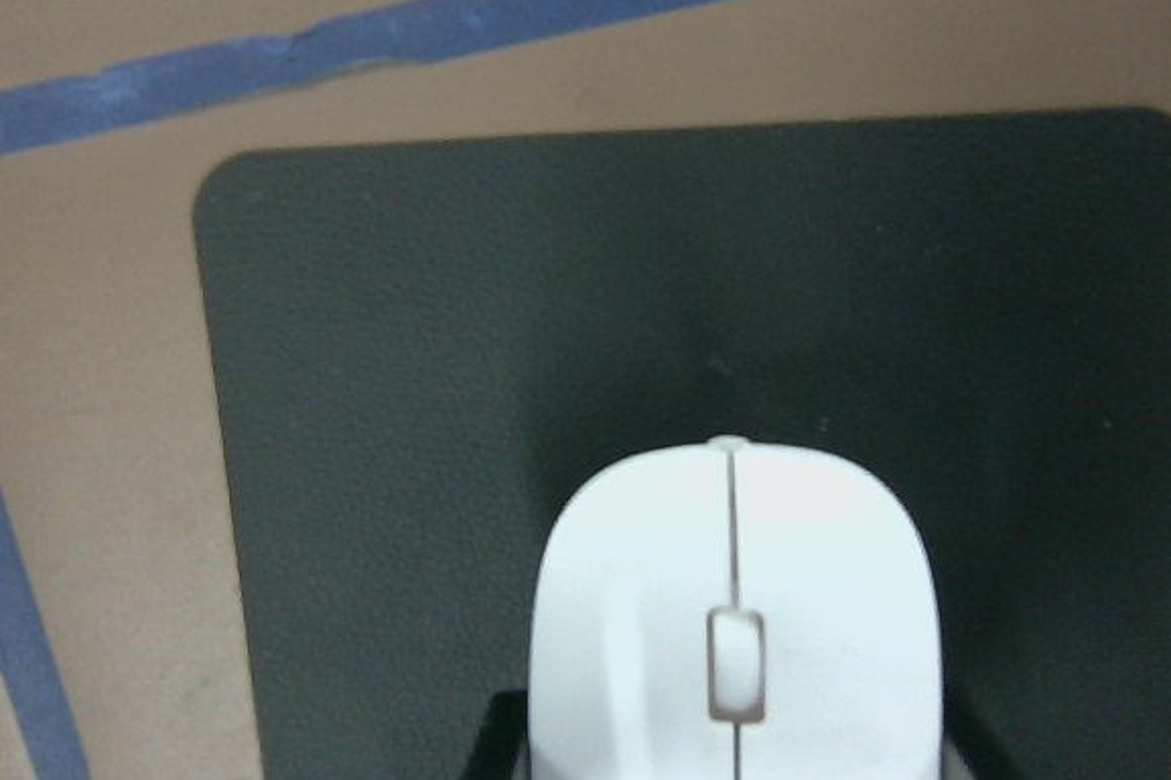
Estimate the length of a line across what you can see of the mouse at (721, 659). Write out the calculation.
Physical size ≈ 5.7 cm
Edges: (530, 659), (940, 659)
Size in the image = 940 - 530 = 410 px
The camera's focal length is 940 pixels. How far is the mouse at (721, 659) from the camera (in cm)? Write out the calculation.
Depth = focal length · physical size / size in the image = 940 · 5.7 / 410 = 13.1 cm
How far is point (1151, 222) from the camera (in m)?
0.157
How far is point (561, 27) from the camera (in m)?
0.151
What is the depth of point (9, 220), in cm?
15.4
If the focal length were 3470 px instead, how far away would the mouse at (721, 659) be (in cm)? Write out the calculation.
Depth = focal length · physical size / size in the image = 3470 · 5.7 / 410 = 48.2 cm
